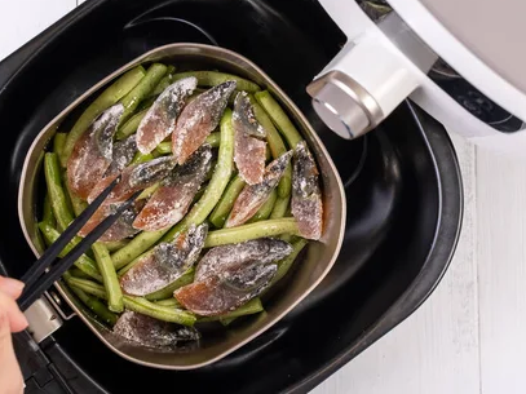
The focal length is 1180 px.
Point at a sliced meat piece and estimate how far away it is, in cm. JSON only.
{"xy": [226, 290], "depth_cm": 70.9}
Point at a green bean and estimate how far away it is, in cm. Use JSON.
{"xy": [215, 180], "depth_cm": 71.0}
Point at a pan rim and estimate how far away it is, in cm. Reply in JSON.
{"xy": [291, 110], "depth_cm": 71.6}
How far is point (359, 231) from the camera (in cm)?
75.0
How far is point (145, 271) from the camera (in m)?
0.702
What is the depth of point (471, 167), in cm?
79.4
